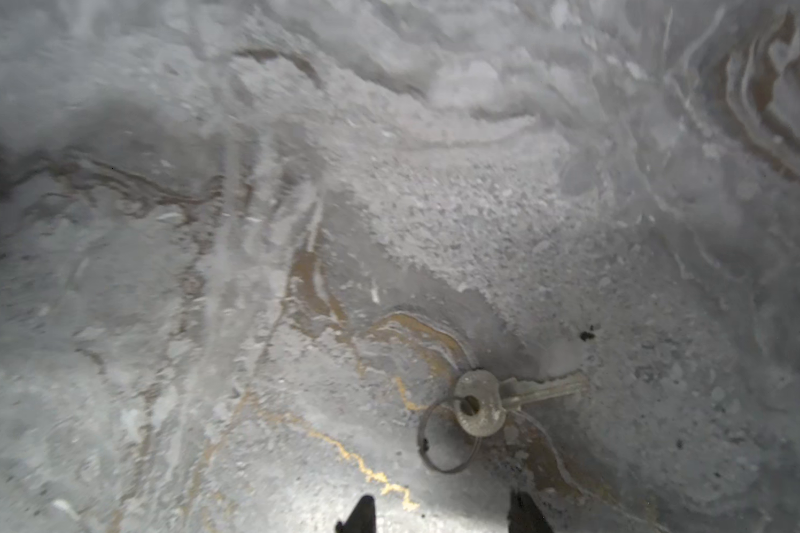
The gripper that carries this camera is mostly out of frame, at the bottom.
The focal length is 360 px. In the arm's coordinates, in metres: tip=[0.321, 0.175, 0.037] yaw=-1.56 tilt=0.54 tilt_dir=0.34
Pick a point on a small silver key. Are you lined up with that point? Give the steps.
Small silver key: pixel (486, 399)
Going straight down, the gripper lands at: (456, 472)
Offset right in the image: about 0.010 m
Offset up in the image: about 0.023 m
Image right, in the arm's axes = (cos(yaw), sin(yaw)) = (cos(-1.56), sin(-1.56)) = (0.011, -1.000)
Image up, in the arm's axes = (-sin(yaw), cos(yaw)) = (1.000, 0.011)
Move = offset right * image right + offset up * image up = 0.010 * (0.011, -1.000) + 0.023 * (1.000, 0.011) = (0.023, -0.010) m
Goal = tip + move = (0.321, 0.175) + (0.023, -0.010) = (0.344, 0.165) m
Distance to move = sqrt(0.023^2 + (-0.010)^2) = 0.025 m
Lined up (within 0.02 m)? 0.025 >= 0.02, so no
